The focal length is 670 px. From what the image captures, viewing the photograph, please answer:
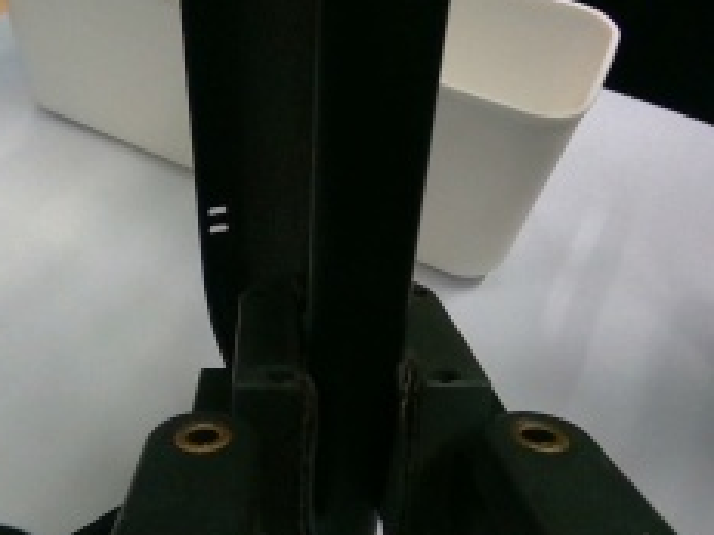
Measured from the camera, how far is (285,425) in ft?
0.261

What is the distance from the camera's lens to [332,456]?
0.084 m

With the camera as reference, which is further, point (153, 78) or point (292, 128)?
point (153, 78)

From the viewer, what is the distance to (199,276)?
29.4 centimetres

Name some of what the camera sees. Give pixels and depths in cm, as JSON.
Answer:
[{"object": "case", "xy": [326, 125], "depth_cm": 6.6}]

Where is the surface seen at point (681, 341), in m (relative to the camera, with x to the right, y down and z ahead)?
(0.143, 0.034, 0.317)

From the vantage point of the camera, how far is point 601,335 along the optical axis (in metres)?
0.311

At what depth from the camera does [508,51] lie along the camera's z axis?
328mm

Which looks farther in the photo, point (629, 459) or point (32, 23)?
point (32, 23)

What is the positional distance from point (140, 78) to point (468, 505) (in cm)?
27.7

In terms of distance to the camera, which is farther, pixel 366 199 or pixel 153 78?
pixel 153 78

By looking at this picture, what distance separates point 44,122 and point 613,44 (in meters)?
0.278

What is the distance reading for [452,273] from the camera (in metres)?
0.315

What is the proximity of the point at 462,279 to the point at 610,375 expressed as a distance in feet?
0.245

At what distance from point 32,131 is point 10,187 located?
1.82 inches

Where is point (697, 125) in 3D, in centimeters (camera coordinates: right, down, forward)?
(20.7, -8.7, 44.9)

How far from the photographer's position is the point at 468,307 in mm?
309

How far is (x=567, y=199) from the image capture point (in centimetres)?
37.5
